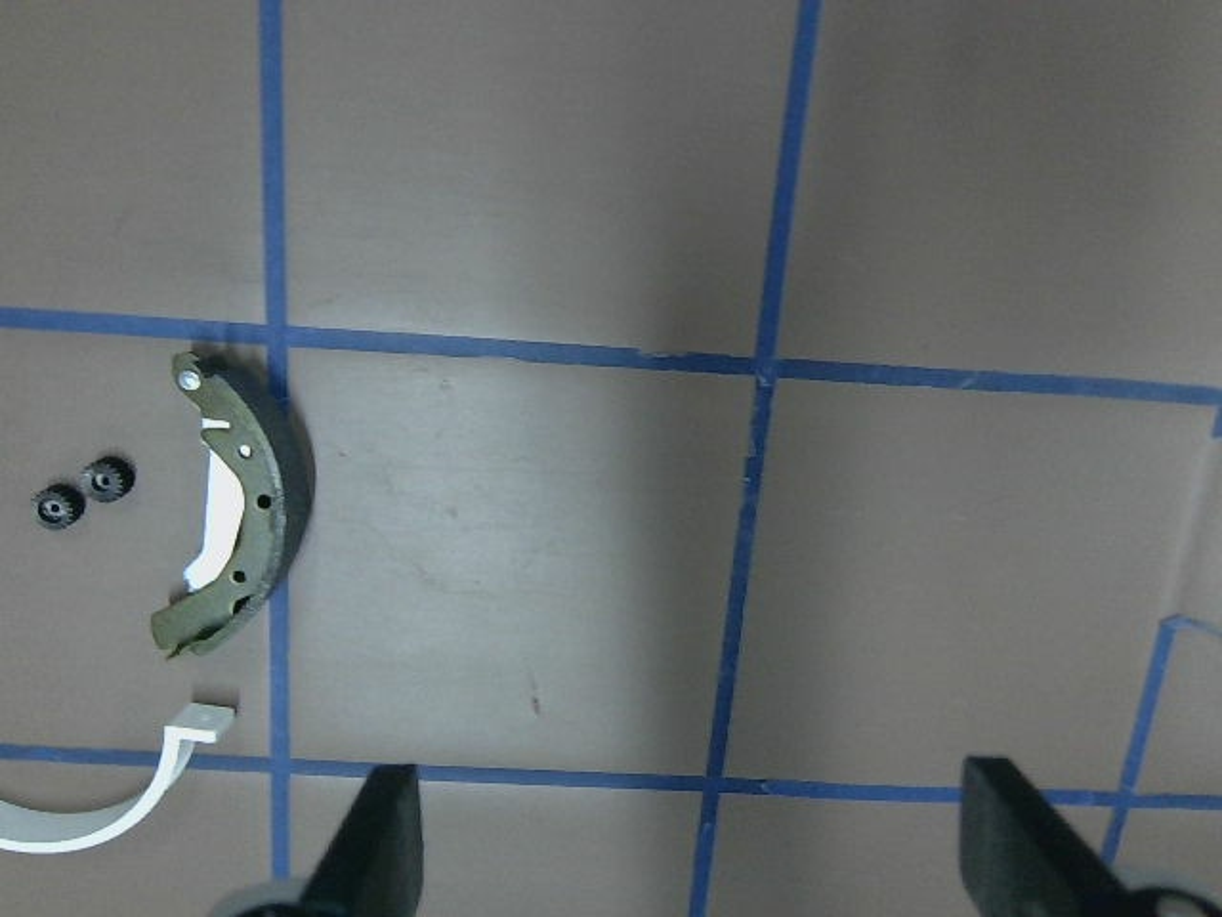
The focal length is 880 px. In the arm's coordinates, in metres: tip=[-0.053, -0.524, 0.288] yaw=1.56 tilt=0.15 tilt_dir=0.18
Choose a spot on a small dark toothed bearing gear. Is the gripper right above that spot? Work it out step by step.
Small dark toothed bearing gear: at (107, 478)
Going straight down, the gripper lands at: (623, 428)
Gap right in the picture ≈ -0.252 m
Gap up in the picture ≈ -0.019 m
Picture right, in the arm's axes = (cos(yaw), sin(yaw)) = (cos(1.56), sin(1.56)) = (0.011, 1.000)
Picture up, in the arm's axes = (-sin(yaw), cos(yaw)) = (-1.000, 0.011)
Move = gap right · picture right + gap up · picture up = -0.252 · (0.011, 1.000) + (-0.019) · (-1.000, 0.011) = (0.016, -0.252) m
Target = tip + move = (-0.053, -0.524) + (0.016, -0.252) = (-0.037, -0.776) m
Length of the move = √(0.016² + (-0.252)²) = 0.253 m
Lined up (within 0.02 m)? 0.253 ≥ 0.02, so no
